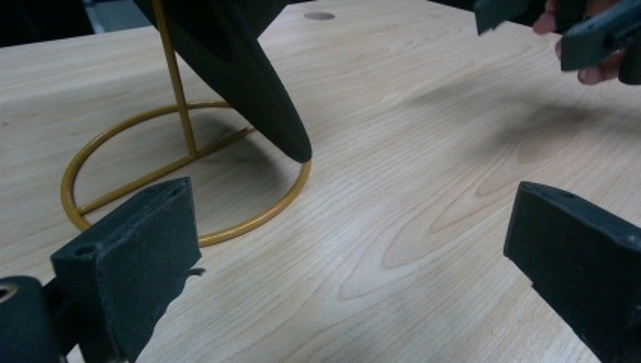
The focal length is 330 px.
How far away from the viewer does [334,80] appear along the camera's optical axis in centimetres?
33.7

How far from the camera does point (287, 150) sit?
0.606ft

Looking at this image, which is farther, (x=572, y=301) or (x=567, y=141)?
(x=567, y=141)

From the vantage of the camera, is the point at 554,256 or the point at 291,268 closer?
the point at 554,256

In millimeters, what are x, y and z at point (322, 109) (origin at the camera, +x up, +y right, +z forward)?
(64, 2, 290)

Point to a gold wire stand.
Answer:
(188, 129)

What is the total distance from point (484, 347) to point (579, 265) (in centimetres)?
9.2

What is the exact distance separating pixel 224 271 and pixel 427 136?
18.4 cm

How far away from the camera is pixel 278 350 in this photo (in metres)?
0.134

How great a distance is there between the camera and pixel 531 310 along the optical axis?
0.494 ft

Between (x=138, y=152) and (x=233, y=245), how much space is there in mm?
118

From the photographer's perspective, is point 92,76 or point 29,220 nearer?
point 29,220

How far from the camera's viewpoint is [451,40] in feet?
1.497

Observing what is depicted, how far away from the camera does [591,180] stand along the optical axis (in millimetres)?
226

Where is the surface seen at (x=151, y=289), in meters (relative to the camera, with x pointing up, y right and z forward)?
(-0.024, -0.037, 0.072)

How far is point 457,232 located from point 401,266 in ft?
0.143

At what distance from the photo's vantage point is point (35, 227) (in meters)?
0.179

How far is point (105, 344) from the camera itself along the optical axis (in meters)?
0.061
